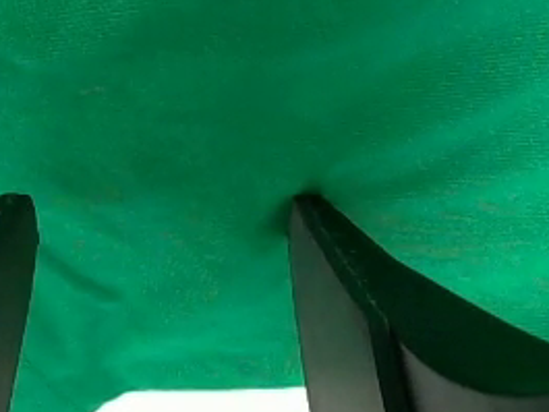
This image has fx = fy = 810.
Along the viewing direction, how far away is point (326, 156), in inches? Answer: Around 5 inches.
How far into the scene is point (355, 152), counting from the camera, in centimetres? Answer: Point (355, 152) sits about 14 centimetres away.
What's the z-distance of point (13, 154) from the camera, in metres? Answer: That's 0.14 metres.
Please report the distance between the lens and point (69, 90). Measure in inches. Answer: About 5 inches from the camera.
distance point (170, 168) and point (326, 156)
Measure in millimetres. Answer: About 28 millimetres apart.
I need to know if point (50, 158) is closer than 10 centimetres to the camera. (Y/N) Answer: N
